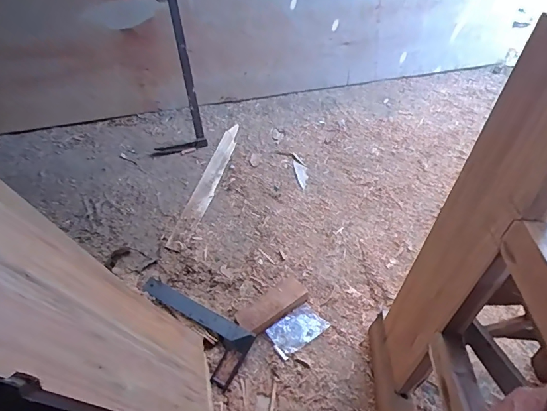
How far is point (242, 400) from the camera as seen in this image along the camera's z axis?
2.736ft

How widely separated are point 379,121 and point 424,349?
970 mm

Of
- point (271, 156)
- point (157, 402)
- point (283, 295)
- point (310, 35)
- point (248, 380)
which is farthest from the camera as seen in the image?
point (310, 35)

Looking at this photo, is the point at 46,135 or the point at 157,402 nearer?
the point at 157,402

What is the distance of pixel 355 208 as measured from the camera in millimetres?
1177

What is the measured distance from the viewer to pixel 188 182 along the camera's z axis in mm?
1250

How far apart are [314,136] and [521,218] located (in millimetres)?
1002

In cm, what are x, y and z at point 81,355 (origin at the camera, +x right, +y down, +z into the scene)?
(-25.3, 19.8, 53.2)

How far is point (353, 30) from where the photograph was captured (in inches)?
58.65

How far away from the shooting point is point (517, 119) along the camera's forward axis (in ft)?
1.471

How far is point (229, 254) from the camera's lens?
1.082 meters

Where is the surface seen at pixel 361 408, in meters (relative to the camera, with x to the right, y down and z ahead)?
(0.181, 0.415, 0.824)

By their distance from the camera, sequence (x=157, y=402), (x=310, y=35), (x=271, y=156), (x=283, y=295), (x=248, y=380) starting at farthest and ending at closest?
1. (x=310, y=35)
2. (x=271, y=156)
3. (x=283, y=295)
4. (x=248, y=380)
5. (x=157, y=402)

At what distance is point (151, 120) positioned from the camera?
57.61 inches

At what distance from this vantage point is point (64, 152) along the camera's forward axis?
4.846 feet

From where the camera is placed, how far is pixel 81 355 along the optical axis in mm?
531

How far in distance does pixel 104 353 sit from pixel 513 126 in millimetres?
607

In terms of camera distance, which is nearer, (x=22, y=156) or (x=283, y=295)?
(x=283, y=295)

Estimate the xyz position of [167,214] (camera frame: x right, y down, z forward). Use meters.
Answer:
(-0.305, 0.026, 1.162)

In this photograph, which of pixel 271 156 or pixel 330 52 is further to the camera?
pixel 330 52

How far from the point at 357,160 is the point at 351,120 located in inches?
7.99

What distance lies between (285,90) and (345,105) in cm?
23.6

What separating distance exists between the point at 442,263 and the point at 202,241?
679mm
